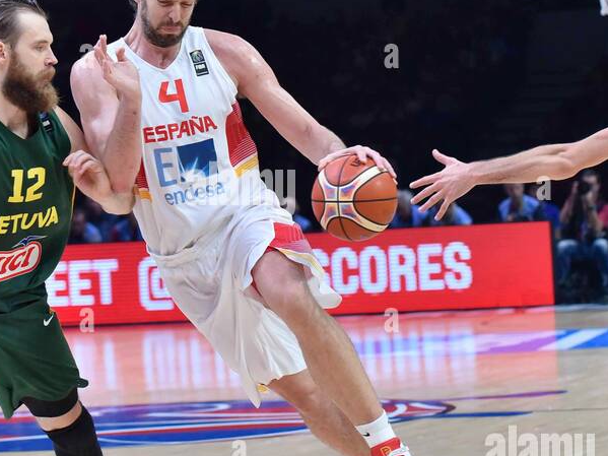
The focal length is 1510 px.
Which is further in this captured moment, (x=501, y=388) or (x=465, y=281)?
(x=465, y=281)

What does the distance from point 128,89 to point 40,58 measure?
1.05 ft

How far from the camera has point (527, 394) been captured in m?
9.36

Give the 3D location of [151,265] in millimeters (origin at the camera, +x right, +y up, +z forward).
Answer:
(-1677, -414, 16536)

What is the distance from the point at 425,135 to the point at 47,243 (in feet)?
51.7

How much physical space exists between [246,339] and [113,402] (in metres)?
4.68

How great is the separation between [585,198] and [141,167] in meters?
11.9

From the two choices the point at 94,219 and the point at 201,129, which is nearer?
the point at 201,129

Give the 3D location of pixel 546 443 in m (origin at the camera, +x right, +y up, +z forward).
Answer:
(1.17, -1.04, 7.34)

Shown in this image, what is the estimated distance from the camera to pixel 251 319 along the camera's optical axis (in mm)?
5440

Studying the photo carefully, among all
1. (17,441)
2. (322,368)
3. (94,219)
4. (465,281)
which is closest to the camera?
(322,368)

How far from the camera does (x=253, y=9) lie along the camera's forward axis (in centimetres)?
2182

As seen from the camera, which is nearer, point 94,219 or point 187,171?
point 187,171

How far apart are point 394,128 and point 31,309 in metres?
15.8

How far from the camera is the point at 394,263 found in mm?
16398

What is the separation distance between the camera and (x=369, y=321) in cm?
1569

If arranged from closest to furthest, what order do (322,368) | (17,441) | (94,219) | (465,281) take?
(322,368) < (17,441) < (465,281) < (94,219)

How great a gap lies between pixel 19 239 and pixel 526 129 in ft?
55.5

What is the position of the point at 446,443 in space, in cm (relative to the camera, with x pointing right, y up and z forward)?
(71, -108, 760)

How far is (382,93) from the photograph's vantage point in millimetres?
21169

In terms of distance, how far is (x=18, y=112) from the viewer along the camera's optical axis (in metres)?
5.06

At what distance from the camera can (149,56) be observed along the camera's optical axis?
5566 millimetres

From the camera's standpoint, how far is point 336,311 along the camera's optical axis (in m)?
16.3
